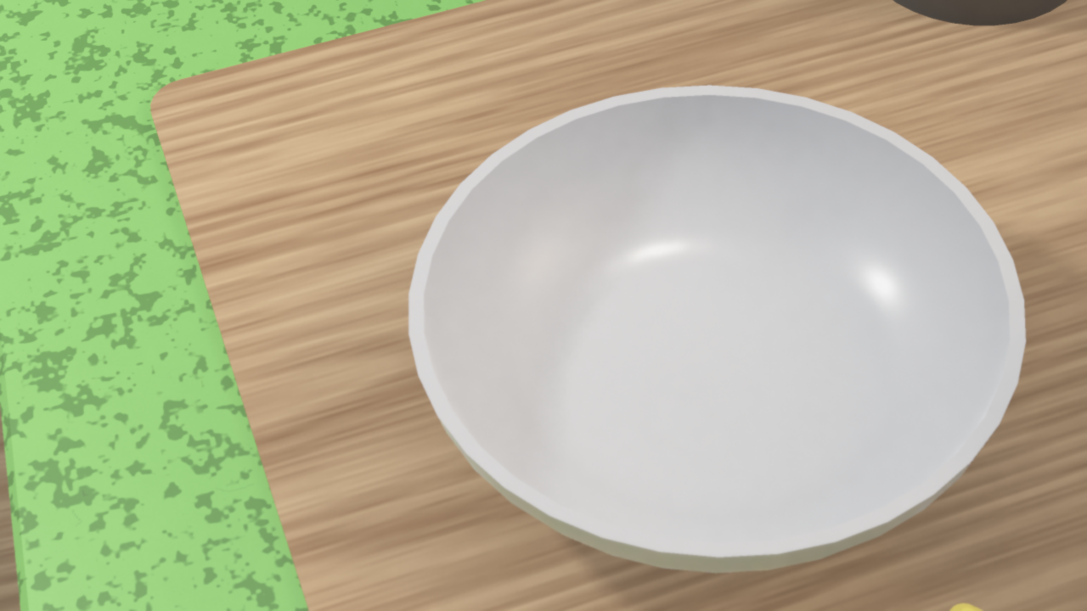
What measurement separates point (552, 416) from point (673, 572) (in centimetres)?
4.3

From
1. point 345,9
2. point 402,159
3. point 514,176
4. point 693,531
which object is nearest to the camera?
point 693,531

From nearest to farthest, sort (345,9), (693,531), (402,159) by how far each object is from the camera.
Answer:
(693,531) → (402,159) → (345,9)

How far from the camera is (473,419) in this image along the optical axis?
14.74 inches

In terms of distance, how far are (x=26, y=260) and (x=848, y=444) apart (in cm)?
19.2

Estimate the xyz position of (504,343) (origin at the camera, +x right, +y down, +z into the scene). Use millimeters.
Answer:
(-8, 8, 397)

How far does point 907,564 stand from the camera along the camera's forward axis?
0.370m

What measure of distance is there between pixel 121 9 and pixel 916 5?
0.204 metres

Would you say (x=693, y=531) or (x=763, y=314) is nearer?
(x=693, y=531)

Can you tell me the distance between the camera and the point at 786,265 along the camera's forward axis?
0.414 m

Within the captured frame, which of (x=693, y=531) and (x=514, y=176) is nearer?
(x=693, y=531)

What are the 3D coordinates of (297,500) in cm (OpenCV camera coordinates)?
(-5.0, 4.0, 38.5)

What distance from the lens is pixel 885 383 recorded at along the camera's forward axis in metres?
0.392

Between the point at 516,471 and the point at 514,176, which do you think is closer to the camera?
the point at 516,471

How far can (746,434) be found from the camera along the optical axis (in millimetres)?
387

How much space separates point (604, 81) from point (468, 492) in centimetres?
12.5

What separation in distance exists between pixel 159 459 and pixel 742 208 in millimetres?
138

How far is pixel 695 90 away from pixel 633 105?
0.047ft

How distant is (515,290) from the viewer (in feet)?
1.326

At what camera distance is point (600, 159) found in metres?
0.415

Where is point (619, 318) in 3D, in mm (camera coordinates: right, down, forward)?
(16, 3, 408)

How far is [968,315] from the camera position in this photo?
0.386 meters

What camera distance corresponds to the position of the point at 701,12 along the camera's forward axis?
477 millimetres
